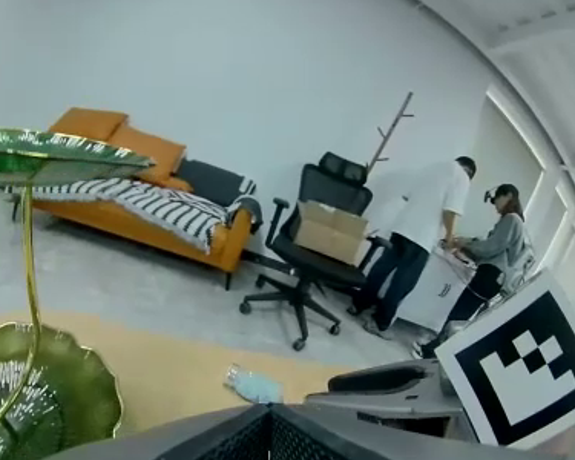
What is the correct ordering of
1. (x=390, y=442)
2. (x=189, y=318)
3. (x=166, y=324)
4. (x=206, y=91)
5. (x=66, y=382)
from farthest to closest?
(x=206, y=91) → (x=189, y=318) → (x=166, y=324) → (x=66, y=382) → (x=390, y=442)

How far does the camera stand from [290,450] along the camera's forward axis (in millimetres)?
65

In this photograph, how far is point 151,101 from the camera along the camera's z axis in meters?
1.604

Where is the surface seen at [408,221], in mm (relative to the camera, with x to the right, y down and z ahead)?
(819, -82, 1532)

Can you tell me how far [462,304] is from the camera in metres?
1.685

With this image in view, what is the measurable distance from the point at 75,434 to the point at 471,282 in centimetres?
231.4

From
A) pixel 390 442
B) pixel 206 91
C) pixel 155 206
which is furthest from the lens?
pixel 206 91

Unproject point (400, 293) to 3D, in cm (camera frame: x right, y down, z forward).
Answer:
(82.5, 42.7, 155.8)

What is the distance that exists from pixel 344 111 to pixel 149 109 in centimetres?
146.8

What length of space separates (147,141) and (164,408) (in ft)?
5.883

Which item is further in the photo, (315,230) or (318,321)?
(318,321)

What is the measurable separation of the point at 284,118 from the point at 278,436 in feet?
6.324

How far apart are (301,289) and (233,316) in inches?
16.82

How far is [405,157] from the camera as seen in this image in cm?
179.8

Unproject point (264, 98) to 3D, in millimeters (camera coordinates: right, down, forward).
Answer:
(-158, -990, 1716)

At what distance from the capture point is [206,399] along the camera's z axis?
0.763 ft

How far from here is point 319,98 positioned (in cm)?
175.1

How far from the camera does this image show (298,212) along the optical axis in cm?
149.2

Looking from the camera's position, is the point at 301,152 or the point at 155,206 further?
the point at 301,152

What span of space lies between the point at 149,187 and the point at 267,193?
866 mm

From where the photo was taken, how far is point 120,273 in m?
1.095

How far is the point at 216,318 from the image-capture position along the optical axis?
3.570ft
